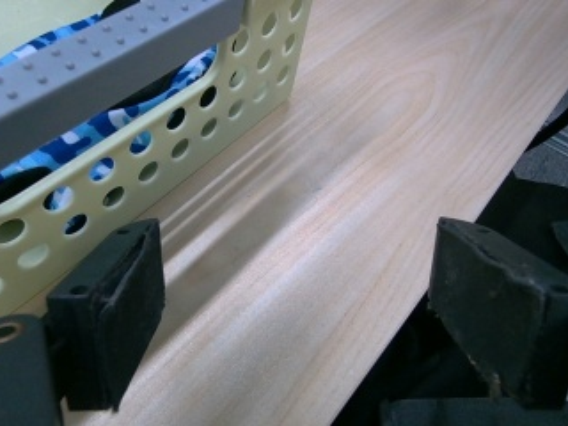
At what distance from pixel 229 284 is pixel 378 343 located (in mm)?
56

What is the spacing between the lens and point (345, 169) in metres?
0.175

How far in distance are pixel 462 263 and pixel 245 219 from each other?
3.48 inches

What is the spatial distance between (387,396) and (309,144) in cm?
15.9

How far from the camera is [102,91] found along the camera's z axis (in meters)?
0.079

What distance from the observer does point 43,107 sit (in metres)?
0.070

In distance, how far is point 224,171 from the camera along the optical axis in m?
0.167

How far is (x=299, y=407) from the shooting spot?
0.121 m

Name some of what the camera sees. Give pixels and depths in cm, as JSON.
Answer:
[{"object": "grey handle", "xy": [66, 75], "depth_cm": 7.1}]

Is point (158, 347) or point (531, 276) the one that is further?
point (158, 347)

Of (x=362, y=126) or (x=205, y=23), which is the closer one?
(x=205, y=23)

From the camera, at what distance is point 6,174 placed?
0.119 metres

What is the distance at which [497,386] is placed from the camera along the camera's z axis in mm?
75

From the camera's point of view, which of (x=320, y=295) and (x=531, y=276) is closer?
(x=531, y=276)

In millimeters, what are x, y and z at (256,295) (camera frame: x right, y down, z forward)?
(-10, 30, 139)

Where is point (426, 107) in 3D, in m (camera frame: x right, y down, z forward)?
(0.074, -0.055, 0.204)

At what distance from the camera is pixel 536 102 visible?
217mm

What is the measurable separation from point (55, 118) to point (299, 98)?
14.0 centimetres
